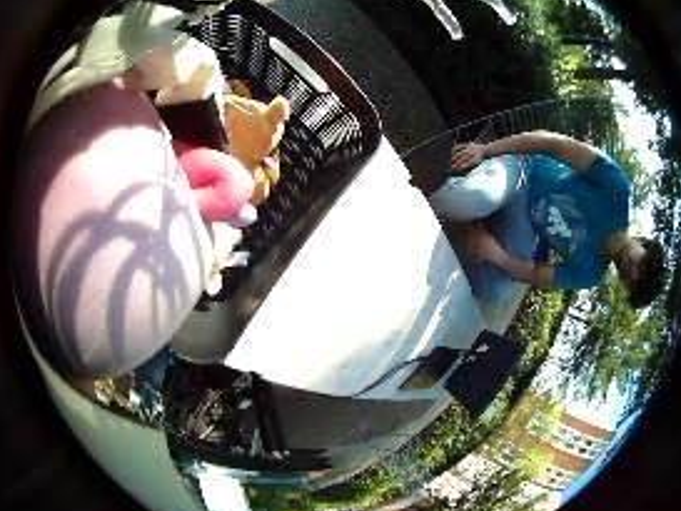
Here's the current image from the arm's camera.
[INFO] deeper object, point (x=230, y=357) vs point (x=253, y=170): Point (x=230, y=357)
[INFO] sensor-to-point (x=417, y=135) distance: 93 cm
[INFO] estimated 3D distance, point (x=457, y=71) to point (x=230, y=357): 172 cm
